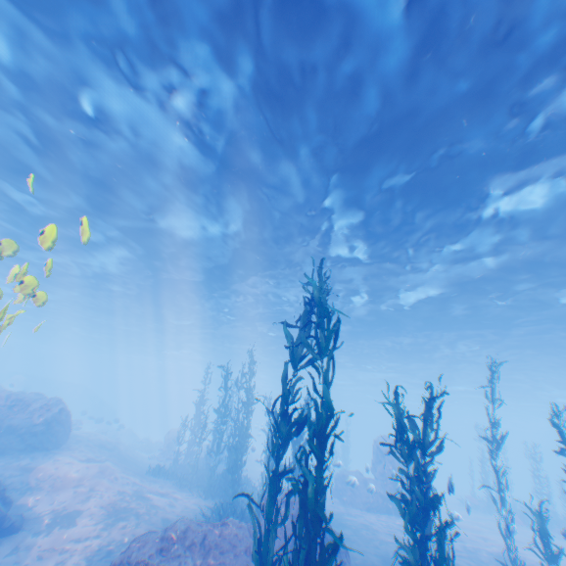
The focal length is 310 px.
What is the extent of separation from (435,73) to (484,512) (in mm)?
34136

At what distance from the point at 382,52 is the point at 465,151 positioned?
14.6 feet

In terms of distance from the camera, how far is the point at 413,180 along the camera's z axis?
11948mm

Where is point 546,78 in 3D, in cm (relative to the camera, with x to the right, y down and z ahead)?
(680, -528, 840)

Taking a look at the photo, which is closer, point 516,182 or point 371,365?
point 516,182

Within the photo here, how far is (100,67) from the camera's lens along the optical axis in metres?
9.38

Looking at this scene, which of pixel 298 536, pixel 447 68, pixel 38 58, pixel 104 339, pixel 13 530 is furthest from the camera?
pixel 104 339

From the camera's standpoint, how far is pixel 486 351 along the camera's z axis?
28314 mm

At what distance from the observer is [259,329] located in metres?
31.5

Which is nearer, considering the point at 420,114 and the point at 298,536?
the point at 298,536

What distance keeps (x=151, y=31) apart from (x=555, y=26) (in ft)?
32.3

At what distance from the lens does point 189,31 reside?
27.2ft

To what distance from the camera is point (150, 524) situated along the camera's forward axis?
11.5 meters

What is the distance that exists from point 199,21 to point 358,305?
18.6m

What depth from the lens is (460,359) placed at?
31727 mm

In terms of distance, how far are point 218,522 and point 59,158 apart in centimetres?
1516

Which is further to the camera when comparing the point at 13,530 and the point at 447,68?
the point at 13,530

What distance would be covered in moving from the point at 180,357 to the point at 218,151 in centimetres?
4640

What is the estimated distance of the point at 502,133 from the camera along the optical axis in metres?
9.89

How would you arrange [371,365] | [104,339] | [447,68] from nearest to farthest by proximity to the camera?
[447,68] → [371,365] → [104,339]

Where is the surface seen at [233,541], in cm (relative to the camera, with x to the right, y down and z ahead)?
(-145, 750, 899)

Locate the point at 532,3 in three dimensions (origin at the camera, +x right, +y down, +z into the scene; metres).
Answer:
(5.43, -6.11, 7.11)

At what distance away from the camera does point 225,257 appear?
62.3ft
